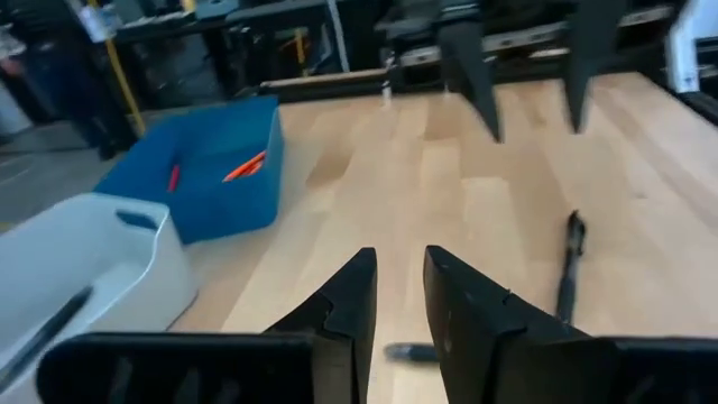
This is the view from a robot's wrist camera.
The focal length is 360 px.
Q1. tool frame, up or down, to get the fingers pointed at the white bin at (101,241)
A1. down

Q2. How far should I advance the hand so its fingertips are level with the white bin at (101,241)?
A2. 21.9 centimetres

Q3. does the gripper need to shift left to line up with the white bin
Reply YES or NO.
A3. YES

